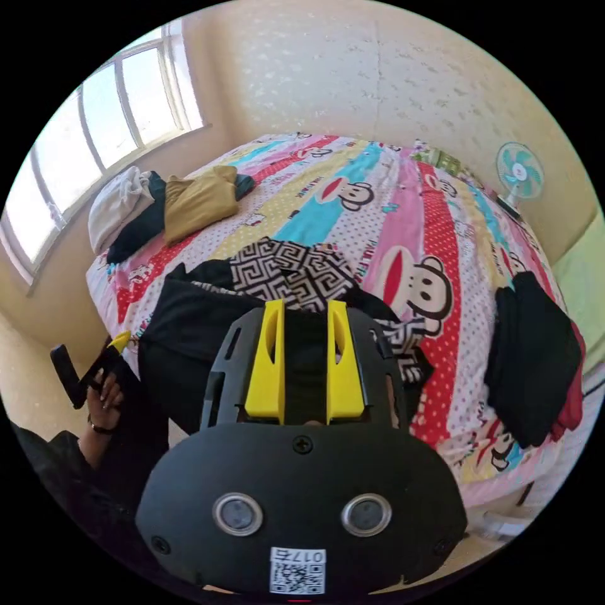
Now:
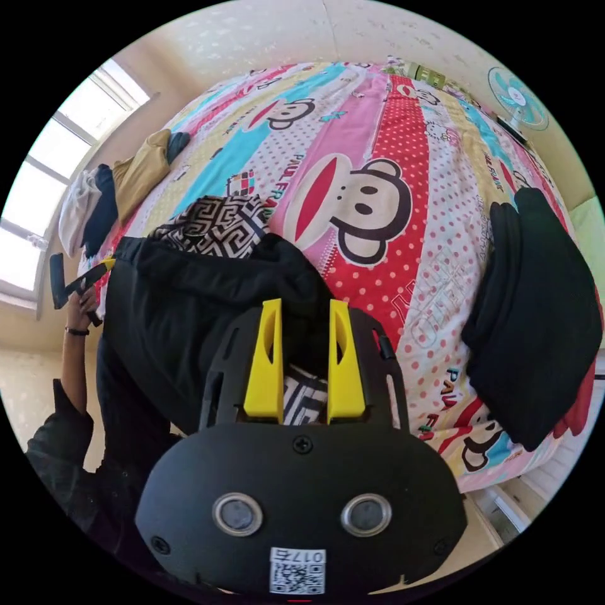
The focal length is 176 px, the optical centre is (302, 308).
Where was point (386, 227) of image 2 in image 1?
[440, 311]
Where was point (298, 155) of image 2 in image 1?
[372, 241]
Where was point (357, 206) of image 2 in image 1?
[421, 293]
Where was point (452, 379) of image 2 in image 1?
[481, 408]
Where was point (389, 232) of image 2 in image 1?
[442, 314]
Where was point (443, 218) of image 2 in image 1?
[470, 303]
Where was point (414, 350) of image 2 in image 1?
[462, 390]
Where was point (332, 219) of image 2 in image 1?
[407, 302]
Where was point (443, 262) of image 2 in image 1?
[471, 334]
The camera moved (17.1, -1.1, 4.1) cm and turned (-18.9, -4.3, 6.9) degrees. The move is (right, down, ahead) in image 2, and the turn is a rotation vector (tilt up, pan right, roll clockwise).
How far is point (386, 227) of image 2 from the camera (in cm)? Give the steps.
Same point in image 1: (440, 311)
Lens distortion: too large to triangulate
Depth: about 20.1 cm
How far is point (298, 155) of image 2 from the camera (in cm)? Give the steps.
Same point in image 1: (372, 241)
Lens distortion: too large to triangulate
Depth: about 25.2 cm
